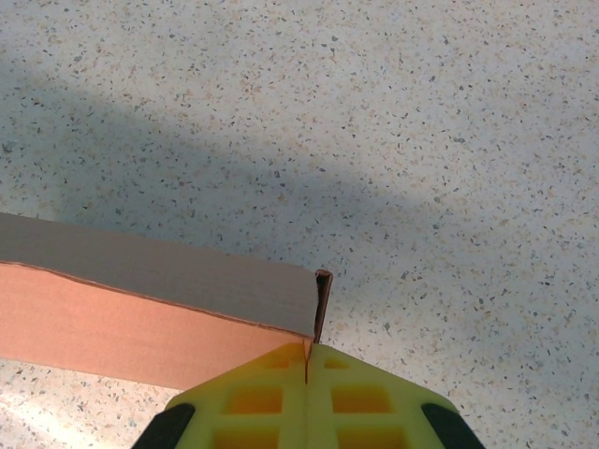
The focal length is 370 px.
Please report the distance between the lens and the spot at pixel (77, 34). approximately 24 cm
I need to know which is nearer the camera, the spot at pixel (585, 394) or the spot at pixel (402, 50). the spot at pixel (585, 394)
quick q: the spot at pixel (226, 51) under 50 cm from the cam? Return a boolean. true
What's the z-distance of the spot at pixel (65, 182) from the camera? approximately 22 cm
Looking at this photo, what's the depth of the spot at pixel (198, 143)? approximately 23 cm
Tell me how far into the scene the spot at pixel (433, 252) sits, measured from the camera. approximately 22 cm
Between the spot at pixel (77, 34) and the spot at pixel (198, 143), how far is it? approximately 12 cm
